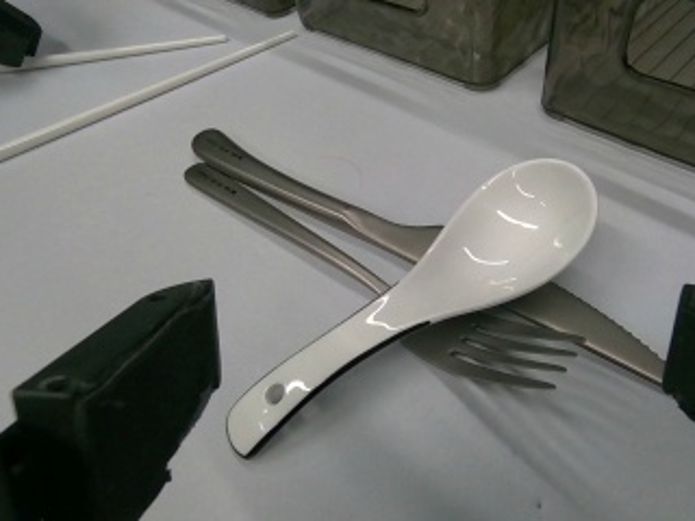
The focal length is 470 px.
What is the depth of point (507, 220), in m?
0.153
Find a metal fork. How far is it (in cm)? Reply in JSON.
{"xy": [468, 344], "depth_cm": 14.8}
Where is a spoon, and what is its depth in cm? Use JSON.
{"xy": [513, 237], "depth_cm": 14.9}
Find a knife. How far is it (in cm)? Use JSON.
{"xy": [548, 307], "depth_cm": 15.1}
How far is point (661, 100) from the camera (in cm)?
17.4
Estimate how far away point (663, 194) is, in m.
0.177
